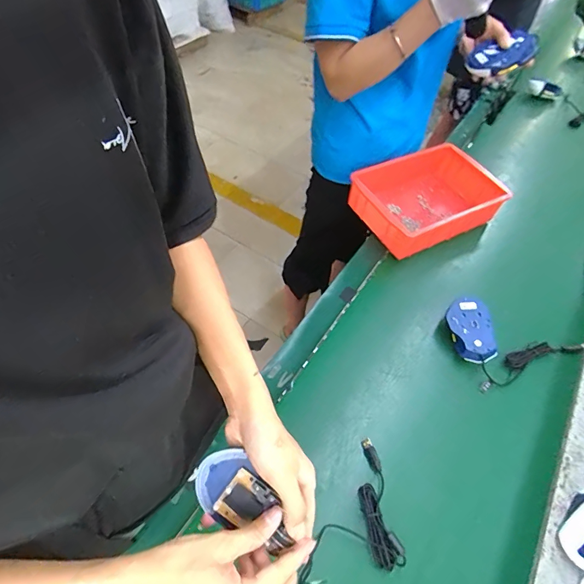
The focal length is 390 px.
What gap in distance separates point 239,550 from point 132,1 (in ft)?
1.29

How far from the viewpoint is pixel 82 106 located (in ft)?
0.72

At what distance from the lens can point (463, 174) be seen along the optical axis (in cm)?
88.9

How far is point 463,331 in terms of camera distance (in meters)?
0.66

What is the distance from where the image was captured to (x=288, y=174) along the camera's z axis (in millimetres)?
2270

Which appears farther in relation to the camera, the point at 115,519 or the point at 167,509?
the point at 167,509

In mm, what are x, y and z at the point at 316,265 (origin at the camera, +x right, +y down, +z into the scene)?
(71, -75, 1106)

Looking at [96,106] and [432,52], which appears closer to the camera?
[96,106]

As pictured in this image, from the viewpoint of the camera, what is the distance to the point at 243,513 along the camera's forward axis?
371 millimetres

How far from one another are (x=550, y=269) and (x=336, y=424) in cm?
80.3

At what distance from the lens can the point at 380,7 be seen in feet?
2.14

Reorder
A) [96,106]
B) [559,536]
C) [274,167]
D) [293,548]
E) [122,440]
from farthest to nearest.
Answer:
[274,167]
[559,536]
[293,548]
[122,440]
[96,106]

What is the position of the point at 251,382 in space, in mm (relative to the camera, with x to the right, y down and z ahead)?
(-40, 89, 383)

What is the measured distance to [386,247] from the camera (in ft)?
2.64

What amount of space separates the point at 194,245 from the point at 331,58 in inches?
19.17

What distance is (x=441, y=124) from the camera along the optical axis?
151.2 centimetres

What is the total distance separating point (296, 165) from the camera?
2.25 m

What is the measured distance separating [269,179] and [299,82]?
732 mm

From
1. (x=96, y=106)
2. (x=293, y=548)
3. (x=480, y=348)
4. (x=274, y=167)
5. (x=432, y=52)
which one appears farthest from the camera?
(x=274, y=167)

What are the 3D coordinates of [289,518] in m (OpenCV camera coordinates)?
(-0.002, 0.200, 0.345)

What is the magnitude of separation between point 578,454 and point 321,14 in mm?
801

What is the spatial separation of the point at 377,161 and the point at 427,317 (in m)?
0.38

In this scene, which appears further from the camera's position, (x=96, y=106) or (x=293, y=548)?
(x=293, y=548)
